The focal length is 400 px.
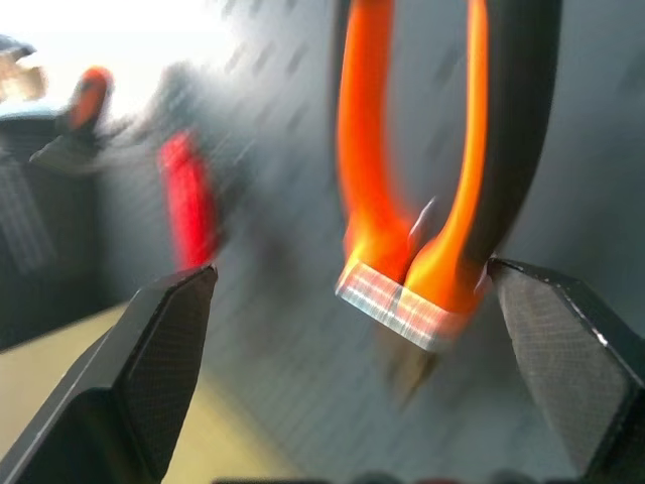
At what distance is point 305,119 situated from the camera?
0.555 feet

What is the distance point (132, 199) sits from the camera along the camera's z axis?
363mm

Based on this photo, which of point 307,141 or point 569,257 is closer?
point 569,257

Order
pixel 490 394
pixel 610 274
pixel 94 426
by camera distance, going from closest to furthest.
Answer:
1. pixel 94 426
2. pixel 610 274
3. pixel 490 394

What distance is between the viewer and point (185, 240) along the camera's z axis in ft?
0.662

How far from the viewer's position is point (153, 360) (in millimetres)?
68

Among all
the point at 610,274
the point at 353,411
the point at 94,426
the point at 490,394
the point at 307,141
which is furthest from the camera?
the point at 353,411

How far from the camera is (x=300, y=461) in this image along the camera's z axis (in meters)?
0.277

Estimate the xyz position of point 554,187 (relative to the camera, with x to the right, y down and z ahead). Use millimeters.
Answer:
(63, -15, 104)

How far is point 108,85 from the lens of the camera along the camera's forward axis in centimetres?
25.8

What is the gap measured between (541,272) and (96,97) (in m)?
0.276

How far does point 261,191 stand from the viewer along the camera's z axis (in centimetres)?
20.8

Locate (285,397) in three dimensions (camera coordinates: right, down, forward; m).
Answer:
(-0.021, 0.103, 0.264)

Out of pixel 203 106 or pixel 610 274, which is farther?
pixel 203 106

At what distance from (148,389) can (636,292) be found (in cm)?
11.7

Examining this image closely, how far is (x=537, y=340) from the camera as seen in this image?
83 millimetres

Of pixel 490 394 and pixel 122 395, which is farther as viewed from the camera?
pixel 490 394

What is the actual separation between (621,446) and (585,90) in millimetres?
79

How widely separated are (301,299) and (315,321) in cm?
1.3

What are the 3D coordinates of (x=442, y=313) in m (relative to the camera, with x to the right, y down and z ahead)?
(0.036, 0.020, 0.113)

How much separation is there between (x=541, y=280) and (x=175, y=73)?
0.756 feet

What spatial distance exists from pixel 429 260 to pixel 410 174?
0.113 ft

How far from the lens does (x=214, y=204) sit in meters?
0.241
